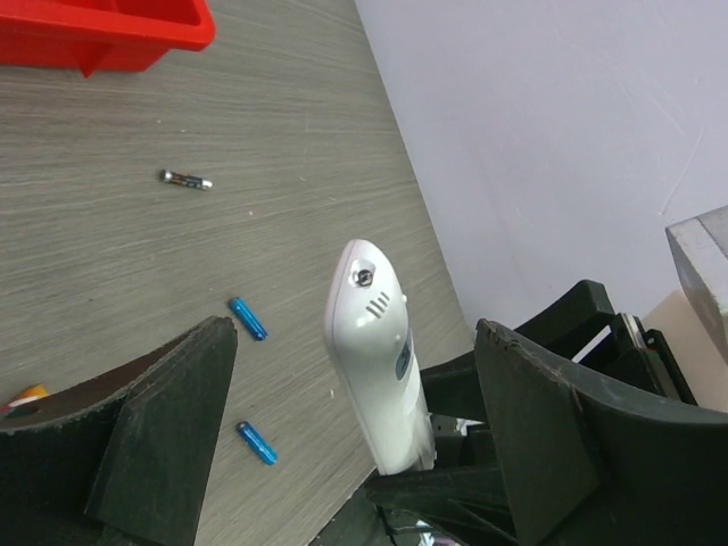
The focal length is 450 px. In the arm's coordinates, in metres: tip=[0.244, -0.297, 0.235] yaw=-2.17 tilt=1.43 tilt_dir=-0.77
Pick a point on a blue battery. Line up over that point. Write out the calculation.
Blue battery: at (246, 431)
Going straight down, the gripper lands at: (355, 330)
Offset right in the image ≈ 0.119 m (measured parallel to the ground, though from here the point appears left of the landing spot)
Offset up in the image ≈ -0.001 m
Image right, in the arm's axes = (cos(yaw), sin(yaw)) = (cos(-2.17), sin(-2.17)) = (-0.564, -0.826)
Image up, in the arm's axes = (-sin(yaw), cos(yaw)) = (0.826, -0.564)
Move = offset right × image right + offset up × image up = 0.119 × (-0.564, -0.826) + (-0.001) × (0.826, -0.564) = (-0.068, -0.098) m
Target = tip + move = (0.244, -0.297) + (-0.068, -0.098) = (0.176, -0.395) m
Distance to move = √((-0.068)² + (-0.098)²) = 0.119 m
Already lined up (within 0.02 m)? 0.119 ≥ 0.02, so no
